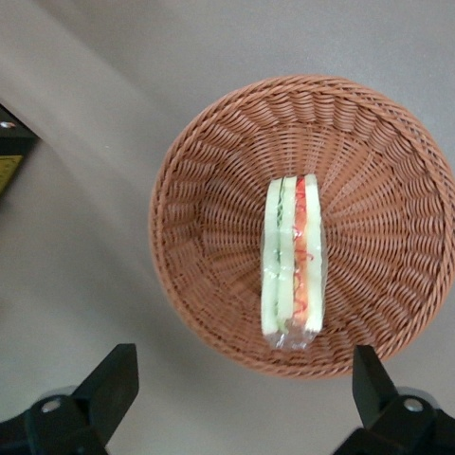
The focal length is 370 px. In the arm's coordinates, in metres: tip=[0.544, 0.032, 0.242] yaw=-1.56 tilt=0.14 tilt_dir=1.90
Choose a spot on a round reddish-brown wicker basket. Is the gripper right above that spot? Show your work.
Round reddish-brown wicker basket: at (391, 209)
Spot straight below the gripper: (282, 258)
Gap right in the picture ≈ 0.101 m
Gap up in the picture ≈ 0.031 m
Picture right, in the arm's axes = (cos(yaw), sin(yaw)) = (cos(-1.56), sin(-1.56)) = (0.011, -1.000)
Picture up, in the arm's axes = (-sin(yaw), cos(yaw)) = (1.000, 0.011)
Move = gap right · picture right + gap up · picture up = 0.101 · (0.011, -1.000) + 0.031 · (1.000, 0.011) = (0.032, -0.101) m
New position = tip + move = (0.544, 0.032) + (0.032, -0.101) = (0.576, -0.069) m
Length of the move = √(0.032² + (-0.101)²) = 0.106 m
Lined up (within 0.02 m)? 0.106 ≥ 0.02, so no
